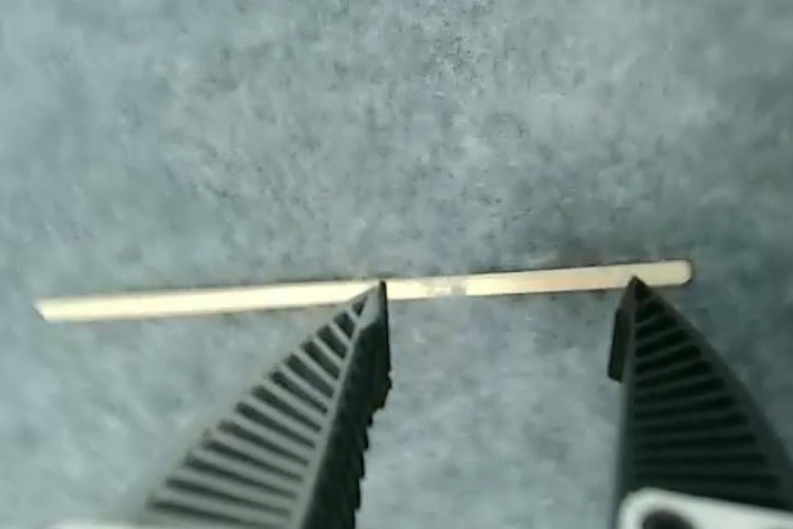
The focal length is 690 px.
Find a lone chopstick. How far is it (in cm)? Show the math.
Location: (202, 298)
Edge pixels: (37, 311), (691, 271)
Size in pixels = √((691 - 37)² + (311 - 271)²) = 655 px
Actual size ≈ 17.5 cm
Distance = focal length · actual size / size in pixels = 690 · 17.5 / 655 = 18.4 cm
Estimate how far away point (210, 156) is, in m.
0.20
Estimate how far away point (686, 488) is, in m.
0.08
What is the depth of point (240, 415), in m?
0.10
